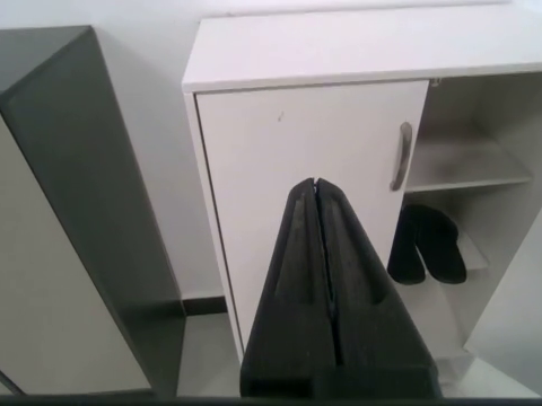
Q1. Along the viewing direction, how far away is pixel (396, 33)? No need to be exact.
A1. 453 millimeters

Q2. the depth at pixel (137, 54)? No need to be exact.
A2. 581 millimeters

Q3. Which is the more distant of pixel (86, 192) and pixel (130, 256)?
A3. Pixel (130, 256)

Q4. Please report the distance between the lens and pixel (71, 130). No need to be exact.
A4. 478 millimeters

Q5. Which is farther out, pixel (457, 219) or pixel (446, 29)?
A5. Pixel (457, 219)

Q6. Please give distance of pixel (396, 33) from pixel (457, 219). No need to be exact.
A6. 453 millimeters

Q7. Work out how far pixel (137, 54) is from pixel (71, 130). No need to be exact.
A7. 178 millimeters

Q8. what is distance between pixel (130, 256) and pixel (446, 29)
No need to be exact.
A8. 589 millimeters

